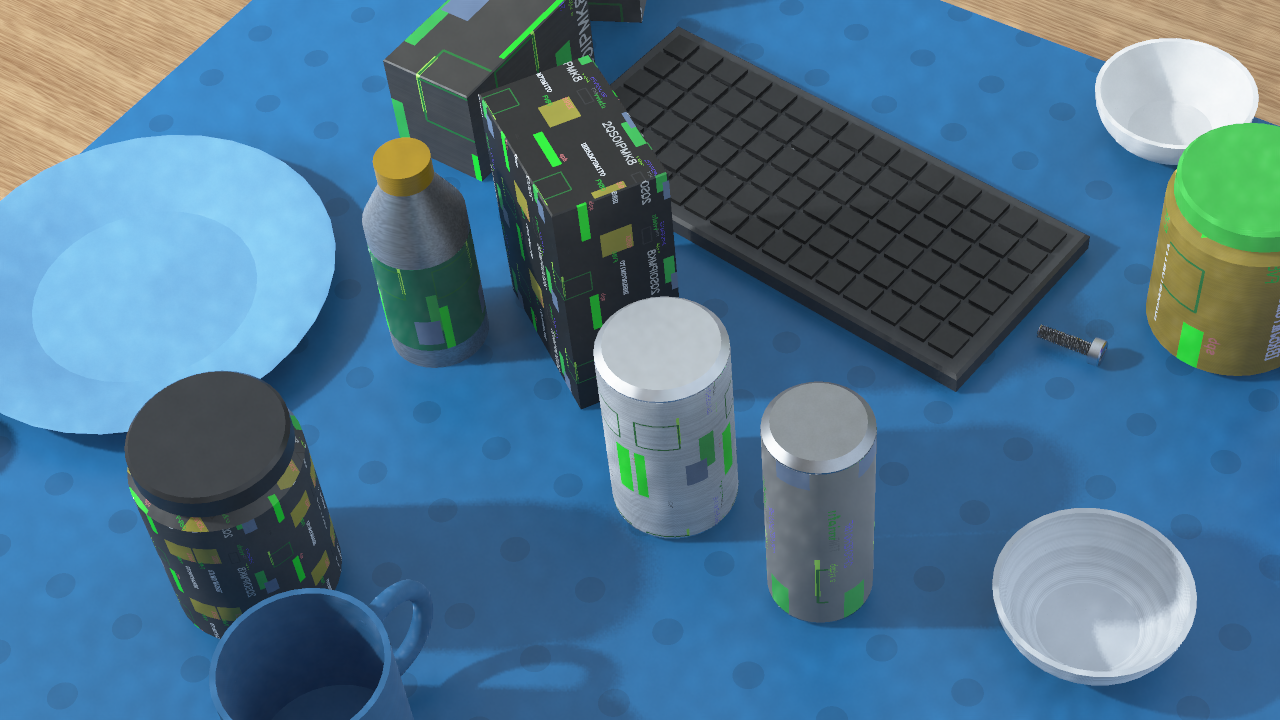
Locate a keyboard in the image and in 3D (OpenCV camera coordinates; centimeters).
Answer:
(842, 210), at (11.6, -8.6, 120.2)

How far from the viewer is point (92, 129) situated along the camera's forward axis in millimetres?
2259

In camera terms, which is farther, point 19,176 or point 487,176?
point 19,176

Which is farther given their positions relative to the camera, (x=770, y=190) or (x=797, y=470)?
(x=770, y=190)

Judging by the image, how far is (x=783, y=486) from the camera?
0.961 metres

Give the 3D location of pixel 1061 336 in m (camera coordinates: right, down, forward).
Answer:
(0.228, -0.013, 1.135)

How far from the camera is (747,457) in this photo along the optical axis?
1.113m

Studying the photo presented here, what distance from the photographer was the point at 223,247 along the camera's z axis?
1232mm

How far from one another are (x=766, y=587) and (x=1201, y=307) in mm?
269

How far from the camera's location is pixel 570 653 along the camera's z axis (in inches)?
41.09

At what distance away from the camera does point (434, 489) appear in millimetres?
1114

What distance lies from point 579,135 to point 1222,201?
32.5cm

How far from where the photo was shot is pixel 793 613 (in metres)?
1.040

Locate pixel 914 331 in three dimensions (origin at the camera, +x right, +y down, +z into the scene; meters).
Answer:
(0.149, -0.015, 1.137)

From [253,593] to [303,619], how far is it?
4.5 cm

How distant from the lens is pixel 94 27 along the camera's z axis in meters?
2.366

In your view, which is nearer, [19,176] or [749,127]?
[749,127]

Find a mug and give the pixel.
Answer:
[318,657]

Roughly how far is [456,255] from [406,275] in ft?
0.093
